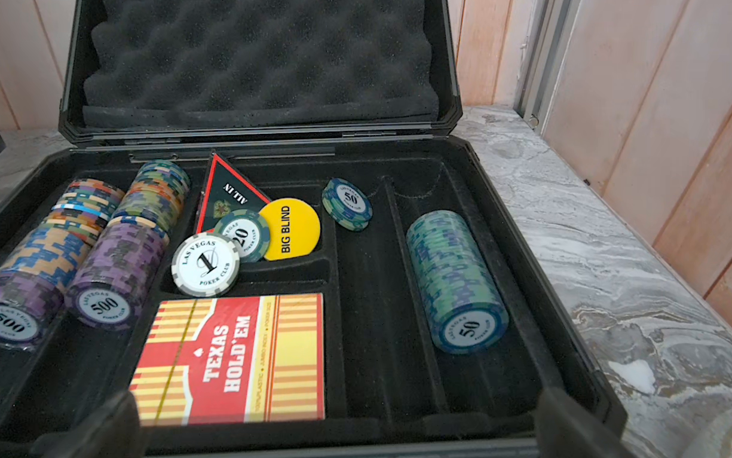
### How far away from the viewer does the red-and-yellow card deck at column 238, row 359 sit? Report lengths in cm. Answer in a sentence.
From the viewpoint of this photo, the red-and-yellow card deck at column 238, row 359 is 20.5 cm away.

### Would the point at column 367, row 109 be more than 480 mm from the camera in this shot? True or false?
False.

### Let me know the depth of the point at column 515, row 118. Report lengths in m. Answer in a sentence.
The point at column 515, row 118 sits 0.464 m from the camera.

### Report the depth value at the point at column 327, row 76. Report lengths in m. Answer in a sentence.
The point at column 327, row 76 has a depth from the camera of 0.343 m.

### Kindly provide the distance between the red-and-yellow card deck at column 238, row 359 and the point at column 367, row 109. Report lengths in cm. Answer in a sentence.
Taking depth into account, the red-and-yellow card deck at column 238, row 359 and the point at column 367, row 109 are 21.1 cm apart.

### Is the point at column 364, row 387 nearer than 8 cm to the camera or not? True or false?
False.

